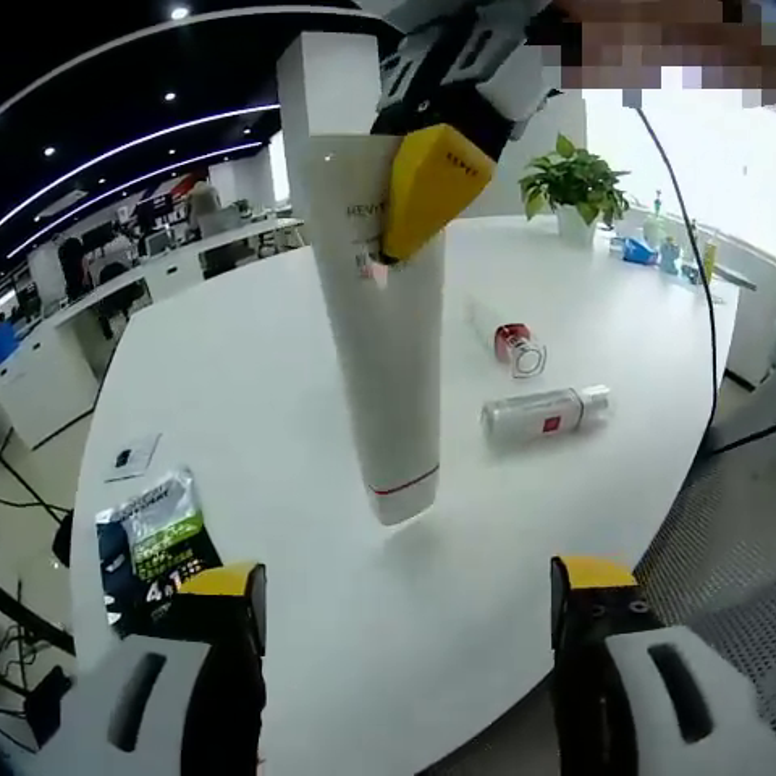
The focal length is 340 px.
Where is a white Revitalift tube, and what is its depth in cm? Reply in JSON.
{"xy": [382, 307], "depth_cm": 11.9}
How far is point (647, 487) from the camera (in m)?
0.208
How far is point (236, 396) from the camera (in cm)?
34.8
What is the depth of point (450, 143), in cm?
7.8
